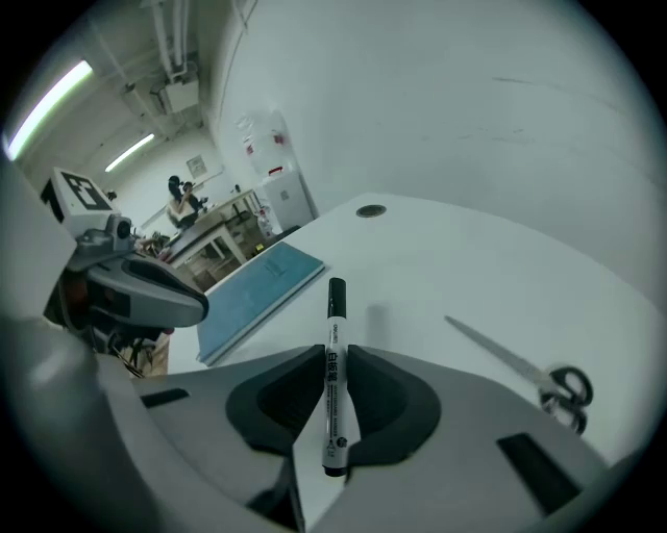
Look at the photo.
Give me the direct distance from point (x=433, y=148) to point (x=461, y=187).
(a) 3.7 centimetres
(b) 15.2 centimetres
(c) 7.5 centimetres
(b) 15.2 centimetres
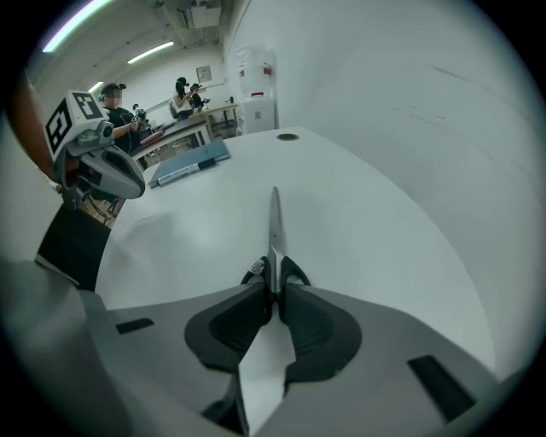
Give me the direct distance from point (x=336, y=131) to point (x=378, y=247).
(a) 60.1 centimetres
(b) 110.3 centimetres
(a) 60.1 centimetres
